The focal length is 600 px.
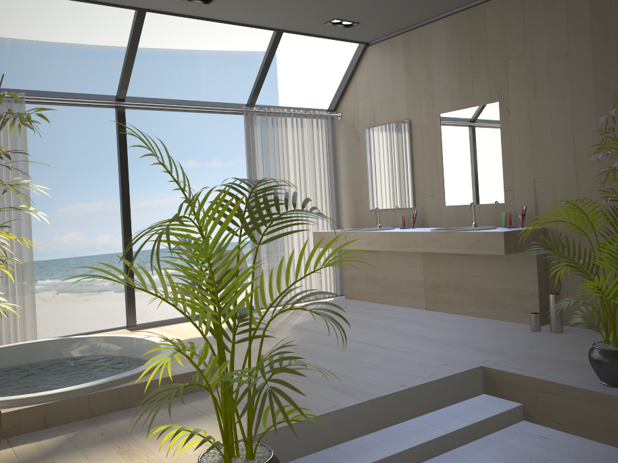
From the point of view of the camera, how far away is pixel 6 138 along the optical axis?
15.5ft

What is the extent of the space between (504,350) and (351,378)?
1.16 m

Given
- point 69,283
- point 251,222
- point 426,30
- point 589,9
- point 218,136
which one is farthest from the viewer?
point 218,136

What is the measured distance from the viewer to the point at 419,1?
5.09m

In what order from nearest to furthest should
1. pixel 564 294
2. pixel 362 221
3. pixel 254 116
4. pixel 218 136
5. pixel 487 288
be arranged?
pixel 564 294
pixel 487 288
pixel 254 116
pixel 362 221
pixel 218 136

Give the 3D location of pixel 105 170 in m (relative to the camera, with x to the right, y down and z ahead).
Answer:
(-5.25, -1.57, 15.28)

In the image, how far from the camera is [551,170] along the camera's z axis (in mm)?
4735

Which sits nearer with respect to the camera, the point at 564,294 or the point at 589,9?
the point at 589,9

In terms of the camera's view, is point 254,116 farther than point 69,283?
No

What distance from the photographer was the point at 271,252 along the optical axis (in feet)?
20.5

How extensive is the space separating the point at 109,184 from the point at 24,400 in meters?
13.0

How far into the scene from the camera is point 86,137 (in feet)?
49.4

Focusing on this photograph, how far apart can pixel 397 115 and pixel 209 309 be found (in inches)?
182

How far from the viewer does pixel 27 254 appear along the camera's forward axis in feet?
16.0

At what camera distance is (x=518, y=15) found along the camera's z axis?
4855mm

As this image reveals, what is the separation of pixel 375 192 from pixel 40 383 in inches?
149

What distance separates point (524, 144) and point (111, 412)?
3693 millimetres

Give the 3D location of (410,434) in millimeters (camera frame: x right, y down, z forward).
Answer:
(523, 1049, 3161)

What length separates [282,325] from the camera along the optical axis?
17.6ft

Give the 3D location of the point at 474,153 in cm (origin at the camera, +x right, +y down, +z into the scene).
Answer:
(147, -70, 532)

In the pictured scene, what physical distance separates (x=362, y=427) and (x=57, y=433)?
152 cm

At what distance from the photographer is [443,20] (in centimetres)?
549

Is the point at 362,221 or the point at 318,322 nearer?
the point at 318,322
